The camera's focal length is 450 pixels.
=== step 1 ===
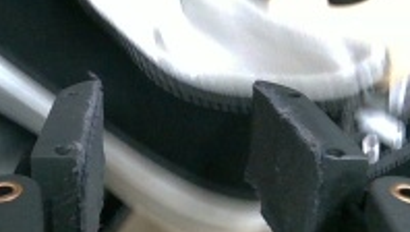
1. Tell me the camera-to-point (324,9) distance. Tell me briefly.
The z-distance from the camera to point (324,9) is 42.7 centimetres.
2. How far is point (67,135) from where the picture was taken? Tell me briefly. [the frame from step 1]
Relative to the camera, point (67,135) sits at a depth of 7.7 centimetres.
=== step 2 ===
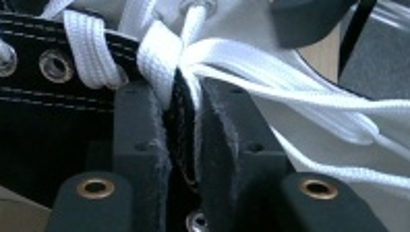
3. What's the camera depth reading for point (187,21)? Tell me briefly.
Measured from the camera, point (187,21) is 10.4 centimetres away.
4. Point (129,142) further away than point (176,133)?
No.
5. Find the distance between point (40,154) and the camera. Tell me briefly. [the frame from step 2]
Point (40,154) is at a depth of 11.0 centimetres.
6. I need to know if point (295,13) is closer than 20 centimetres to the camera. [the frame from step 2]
Yes.
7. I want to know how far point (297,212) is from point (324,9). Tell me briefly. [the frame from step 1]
Going straight from point (297,212) to point (324,9) covers 37.2 centimetres.
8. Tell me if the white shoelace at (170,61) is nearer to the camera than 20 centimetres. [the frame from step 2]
Yes.
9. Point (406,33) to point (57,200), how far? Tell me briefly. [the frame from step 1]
Going straight from point (406,33) to point (57,200) covers 40.3 centimetres.
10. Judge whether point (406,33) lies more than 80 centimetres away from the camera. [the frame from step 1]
No.
